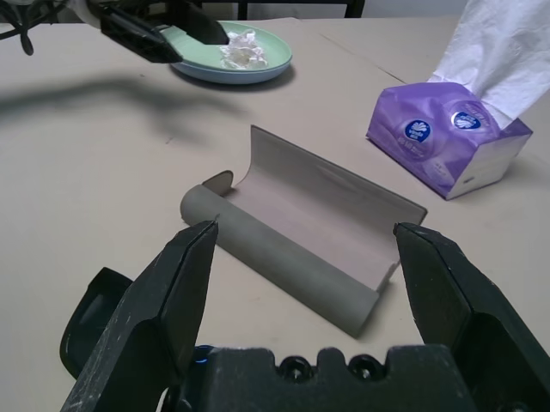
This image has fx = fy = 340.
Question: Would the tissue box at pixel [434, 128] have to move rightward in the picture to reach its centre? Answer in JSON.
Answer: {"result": "no"}

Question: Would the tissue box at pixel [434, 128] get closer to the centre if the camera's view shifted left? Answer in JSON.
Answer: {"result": "no"}

